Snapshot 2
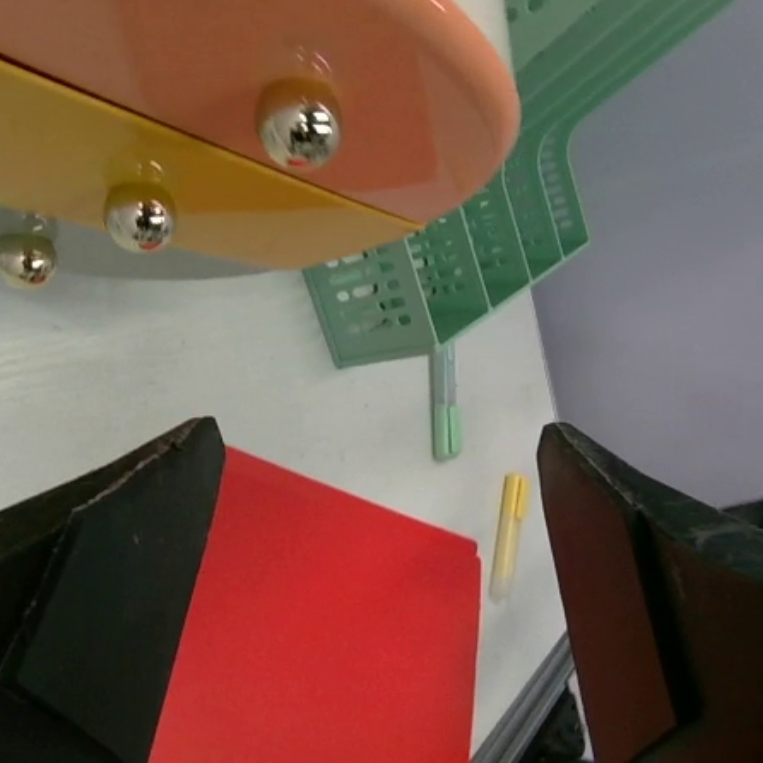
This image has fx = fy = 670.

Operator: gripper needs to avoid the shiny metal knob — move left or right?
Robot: right
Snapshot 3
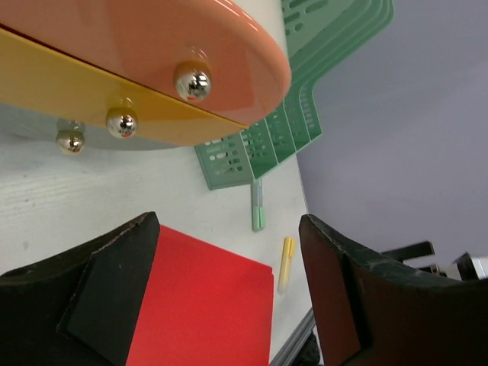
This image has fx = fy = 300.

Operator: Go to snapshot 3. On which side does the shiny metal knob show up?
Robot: left
